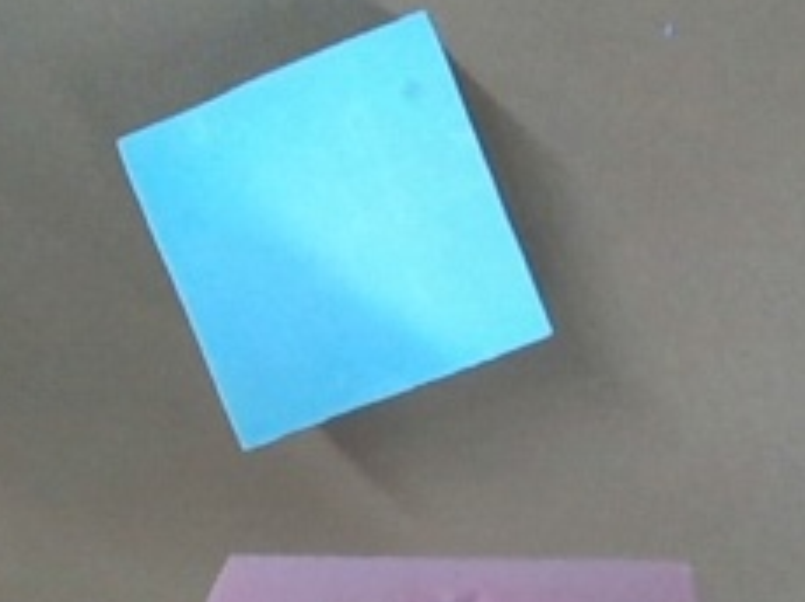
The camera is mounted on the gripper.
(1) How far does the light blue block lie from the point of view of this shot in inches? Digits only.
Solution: 9.4
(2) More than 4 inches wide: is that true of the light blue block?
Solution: No.
